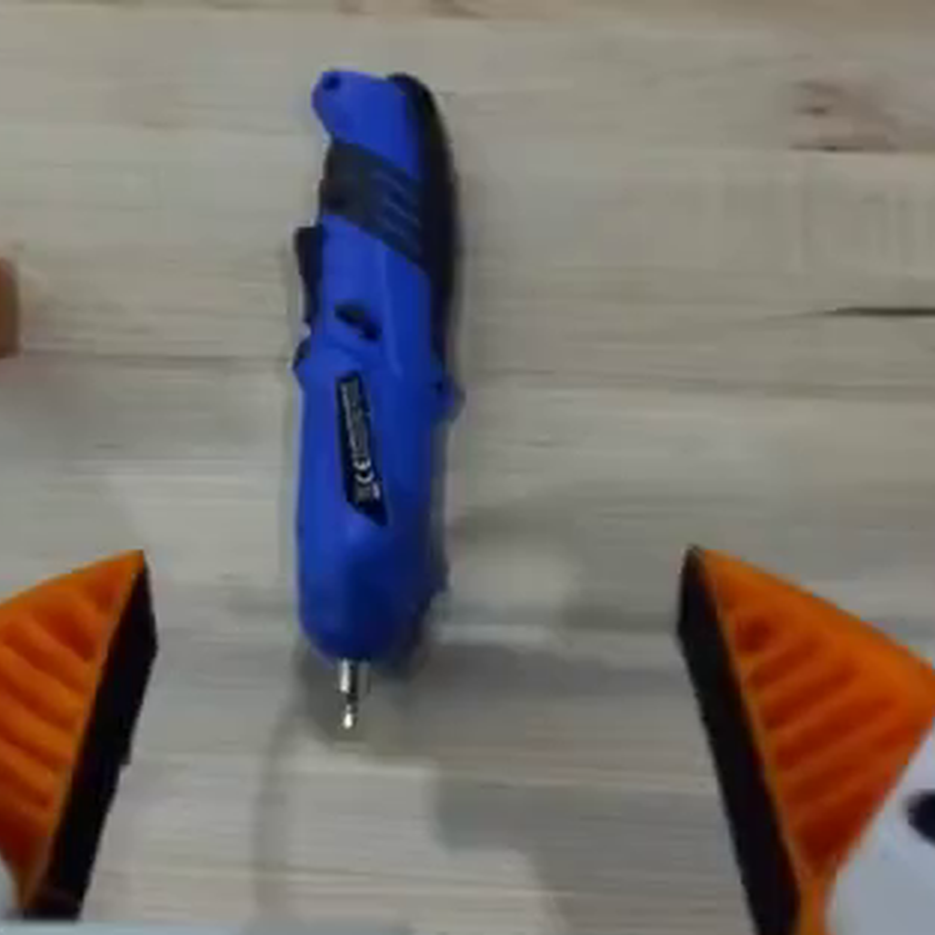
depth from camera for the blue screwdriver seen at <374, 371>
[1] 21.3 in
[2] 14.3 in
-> 2
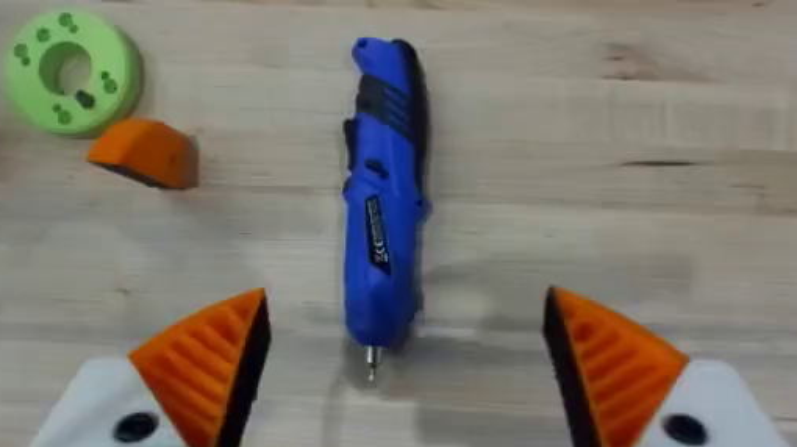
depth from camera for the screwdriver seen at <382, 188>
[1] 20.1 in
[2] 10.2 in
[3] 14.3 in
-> 3
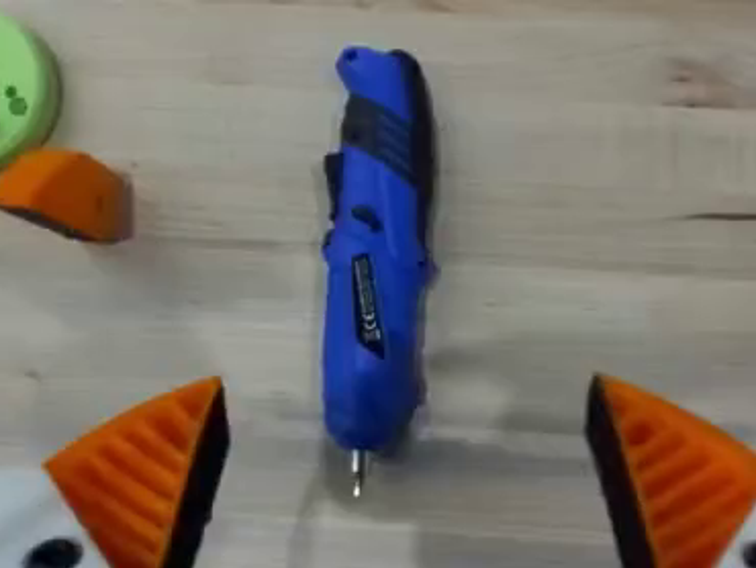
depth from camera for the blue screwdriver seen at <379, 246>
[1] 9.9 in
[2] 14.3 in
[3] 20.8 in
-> 2
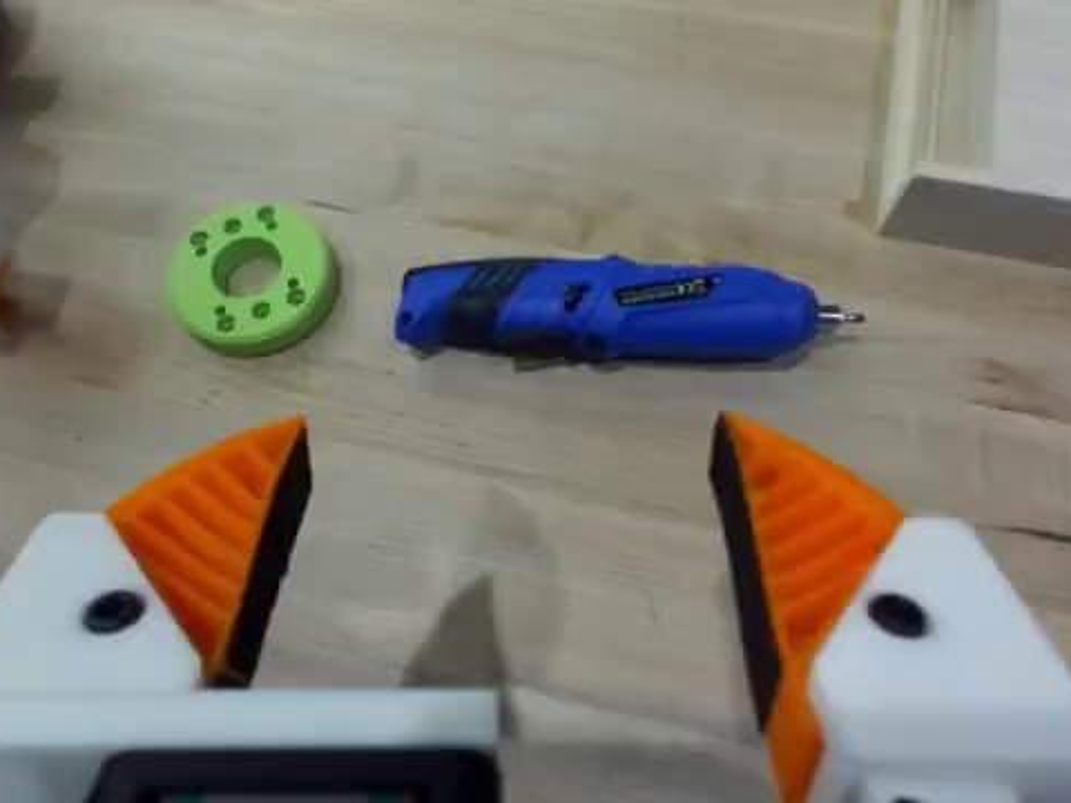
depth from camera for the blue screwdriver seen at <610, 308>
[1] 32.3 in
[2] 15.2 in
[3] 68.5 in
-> 2
